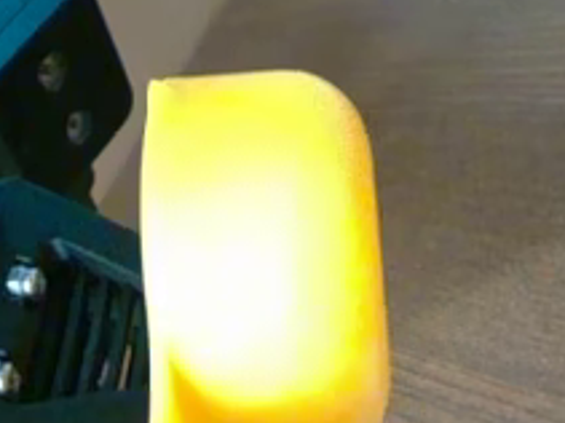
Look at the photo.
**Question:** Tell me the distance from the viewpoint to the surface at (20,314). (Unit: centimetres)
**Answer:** approx. 15.8 cm

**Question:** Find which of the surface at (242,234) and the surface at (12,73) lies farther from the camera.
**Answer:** the surface at (12,73)

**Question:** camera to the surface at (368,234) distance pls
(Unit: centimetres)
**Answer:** approx. 11.7 cm

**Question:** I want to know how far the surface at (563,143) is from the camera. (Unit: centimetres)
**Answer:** approx. 44.8 cm

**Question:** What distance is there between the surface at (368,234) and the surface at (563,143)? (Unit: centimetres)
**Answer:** approx. 35.4 cm

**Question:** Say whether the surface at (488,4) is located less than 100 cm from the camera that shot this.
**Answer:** yes

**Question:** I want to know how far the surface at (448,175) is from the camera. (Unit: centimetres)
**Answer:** approx. 49.6 cm

